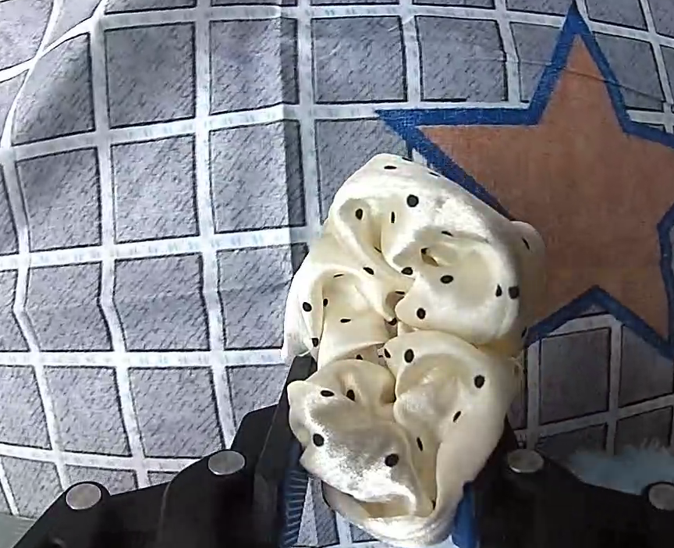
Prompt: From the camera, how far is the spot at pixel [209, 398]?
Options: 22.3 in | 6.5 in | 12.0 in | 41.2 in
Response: 6.5 in

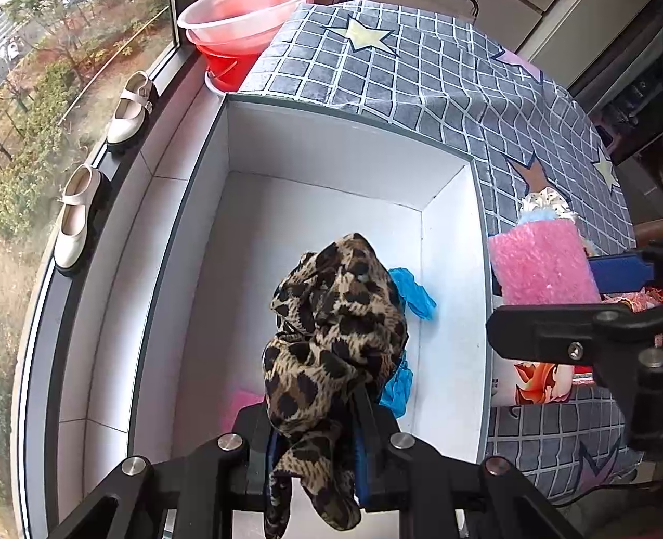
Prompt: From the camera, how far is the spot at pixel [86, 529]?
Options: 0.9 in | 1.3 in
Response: 1.3 in

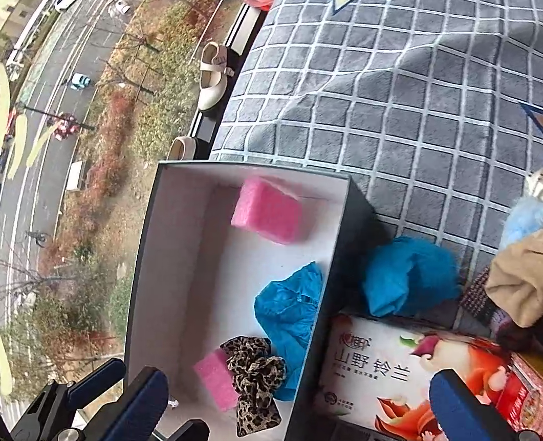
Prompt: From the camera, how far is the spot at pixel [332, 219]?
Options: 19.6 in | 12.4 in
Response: 12.4 in

